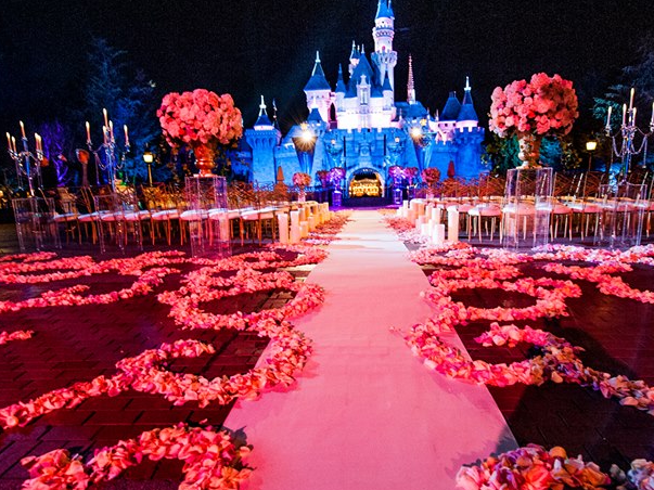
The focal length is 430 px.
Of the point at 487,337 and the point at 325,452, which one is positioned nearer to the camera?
the point at 325,452

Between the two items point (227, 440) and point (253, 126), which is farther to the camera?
point (253, 126)

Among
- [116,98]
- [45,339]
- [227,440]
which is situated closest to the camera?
[227,440]

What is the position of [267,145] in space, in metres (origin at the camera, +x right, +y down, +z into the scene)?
(-6.72, -11.23, 50.69)

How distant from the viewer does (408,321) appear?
14.1ft

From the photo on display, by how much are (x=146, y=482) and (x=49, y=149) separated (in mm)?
36053

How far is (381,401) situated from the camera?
2.70m

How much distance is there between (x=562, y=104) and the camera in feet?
27.9

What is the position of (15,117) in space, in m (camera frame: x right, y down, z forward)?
(-25.19, -10.23, 36.79)

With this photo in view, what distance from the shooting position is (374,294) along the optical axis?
5.39 metres

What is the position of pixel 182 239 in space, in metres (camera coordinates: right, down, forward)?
(-3.60, -0.12, 11.05)

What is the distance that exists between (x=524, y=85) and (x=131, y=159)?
116 feet

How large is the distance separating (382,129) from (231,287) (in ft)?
147

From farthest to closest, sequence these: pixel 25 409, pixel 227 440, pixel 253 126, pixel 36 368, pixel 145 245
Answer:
pixel 253 126 > pixel 145 245 > pixel 36 368 > pixel 25 409 > pixel 227 440

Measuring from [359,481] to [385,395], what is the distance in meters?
0.89

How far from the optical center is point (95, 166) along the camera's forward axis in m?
15.7

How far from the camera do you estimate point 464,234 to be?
1178 centimetres

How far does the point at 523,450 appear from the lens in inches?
77.6

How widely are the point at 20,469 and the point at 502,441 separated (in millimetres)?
2432

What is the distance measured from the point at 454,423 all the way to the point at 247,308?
306cm

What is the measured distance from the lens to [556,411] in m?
2.46

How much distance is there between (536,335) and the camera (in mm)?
3626

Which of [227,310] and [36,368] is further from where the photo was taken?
[227,310]
